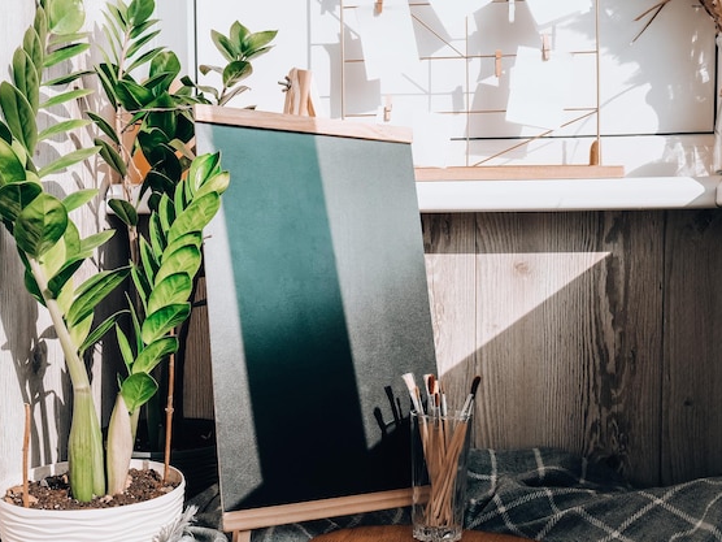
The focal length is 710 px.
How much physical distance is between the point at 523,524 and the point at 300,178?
70 cm

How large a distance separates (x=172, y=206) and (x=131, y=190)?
1.31ft

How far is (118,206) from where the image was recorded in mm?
1201

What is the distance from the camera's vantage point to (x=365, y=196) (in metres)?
1.24

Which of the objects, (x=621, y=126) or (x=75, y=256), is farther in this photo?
(x=621, y=126)

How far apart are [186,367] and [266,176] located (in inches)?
24.0

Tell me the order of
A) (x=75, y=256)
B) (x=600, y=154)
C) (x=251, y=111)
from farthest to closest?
(x=600, y=154), (x=251, y=111), (x=75, y=256)

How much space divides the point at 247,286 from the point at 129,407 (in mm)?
245

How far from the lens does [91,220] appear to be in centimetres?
133

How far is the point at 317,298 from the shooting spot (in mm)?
1153

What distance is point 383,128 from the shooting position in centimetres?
128

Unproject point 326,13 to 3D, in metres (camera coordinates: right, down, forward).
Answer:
(-0.08, -0.57, 1.59)

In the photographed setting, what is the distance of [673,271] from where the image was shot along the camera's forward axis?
4.96 feet

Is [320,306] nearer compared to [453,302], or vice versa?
[320,306]

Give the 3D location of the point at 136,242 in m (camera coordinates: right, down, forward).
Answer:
(-0.43, -0.06, 1.37)

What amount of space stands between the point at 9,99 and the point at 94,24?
51 cm

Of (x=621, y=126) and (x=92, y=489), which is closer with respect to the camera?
(x=92, y=489)

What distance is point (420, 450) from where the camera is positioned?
3.64 feet

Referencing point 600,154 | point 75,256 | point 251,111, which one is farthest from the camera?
point 600,154

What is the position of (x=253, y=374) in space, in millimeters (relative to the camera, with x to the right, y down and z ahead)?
(-162, 157, 1078)

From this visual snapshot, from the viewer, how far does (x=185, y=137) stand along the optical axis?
129cm

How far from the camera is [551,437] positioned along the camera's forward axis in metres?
1.55

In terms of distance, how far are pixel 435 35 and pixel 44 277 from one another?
1.01 m
